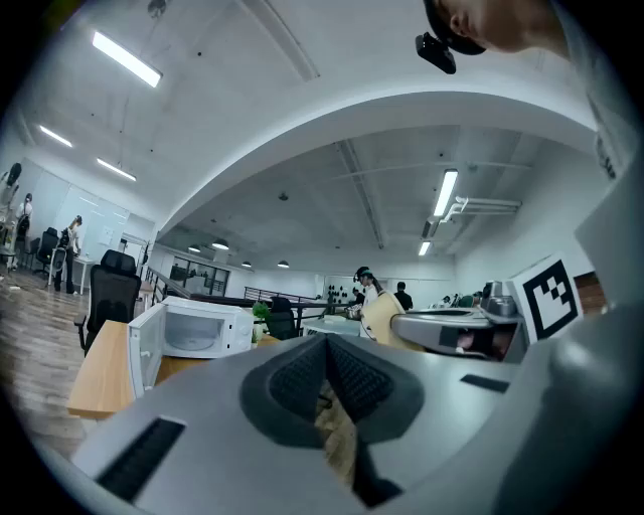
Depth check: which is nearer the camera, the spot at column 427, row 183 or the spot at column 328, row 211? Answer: The spot at column 427, row 183 is closer.
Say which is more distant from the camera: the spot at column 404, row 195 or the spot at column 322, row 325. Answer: That would be the spot at column 404, row 195.
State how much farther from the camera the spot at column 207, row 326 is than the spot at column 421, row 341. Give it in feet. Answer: by 2.0 ft
